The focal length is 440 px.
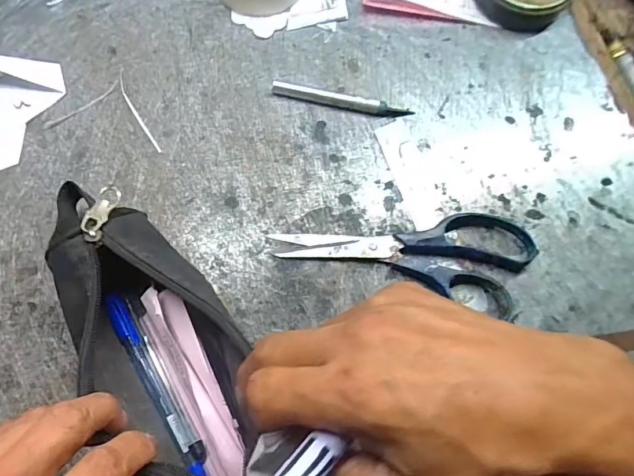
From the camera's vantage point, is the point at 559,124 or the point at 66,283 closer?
the point at 66,283

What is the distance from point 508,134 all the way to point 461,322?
24.0 cm

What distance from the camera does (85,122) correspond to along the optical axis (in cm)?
33.8

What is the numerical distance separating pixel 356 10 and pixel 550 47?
0.164 meters

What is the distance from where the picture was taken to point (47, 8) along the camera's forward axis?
370mm

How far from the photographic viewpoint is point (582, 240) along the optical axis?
0.347 metres

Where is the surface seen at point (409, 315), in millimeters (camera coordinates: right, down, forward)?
(37, 32, 184)

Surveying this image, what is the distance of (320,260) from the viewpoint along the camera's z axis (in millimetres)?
324

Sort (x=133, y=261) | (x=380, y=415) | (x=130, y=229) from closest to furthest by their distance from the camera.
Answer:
(x=380, y=415), (x=133, y=261), (x=130, y=229)

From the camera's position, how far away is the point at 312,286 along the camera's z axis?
0.316 metres

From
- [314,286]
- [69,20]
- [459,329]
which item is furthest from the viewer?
[69,20]

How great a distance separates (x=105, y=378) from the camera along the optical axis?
0.843ft

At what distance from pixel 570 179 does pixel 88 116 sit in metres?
0.379

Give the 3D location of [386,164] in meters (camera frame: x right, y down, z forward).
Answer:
(0.052, -0.056, 0.356)

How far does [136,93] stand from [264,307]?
0.206 metres

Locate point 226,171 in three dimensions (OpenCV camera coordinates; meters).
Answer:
(-0.072, -0.051, 0.339)

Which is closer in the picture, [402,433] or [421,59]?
[402,433]

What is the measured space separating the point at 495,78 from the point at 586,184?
0.363 feet

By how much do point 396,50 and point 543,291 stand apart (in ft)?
0.744

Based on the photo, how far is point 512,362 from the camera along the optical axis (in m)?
0.172

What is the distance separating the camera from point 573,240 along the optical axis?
1.135ft

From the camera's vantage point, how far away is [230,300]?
306 mm

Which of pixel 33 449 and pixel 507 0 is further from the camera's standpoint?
pixel 507 0
